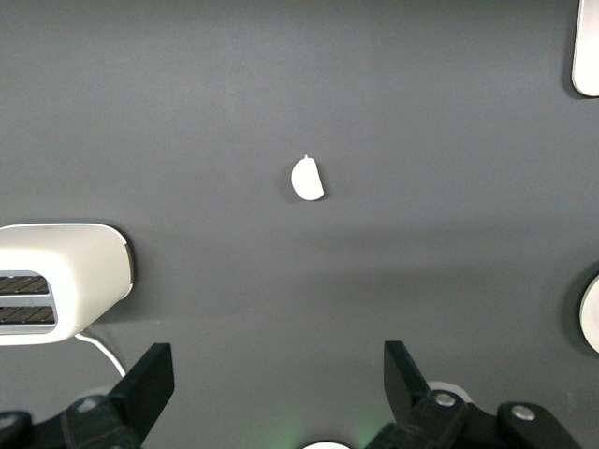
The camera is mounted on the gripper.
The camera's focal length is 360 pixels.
Estimate the distance between the camera and the point at (299,94). I need it in inches.
The camera is 21 inches from the point at (299,94).
Please estimate how far the point at (62,71) lies from the point at (169,272). I need it in inches.
~14 inches
I'd like the distance from the camera to the point at (307,268). I need it in inches.
Looks like 24 inches.
The point at (350,277) is how far from the camera, in inches?
It's about 24 inches away.
How far back from the lens is the point at (295,241), in inches?
About 24 inches.
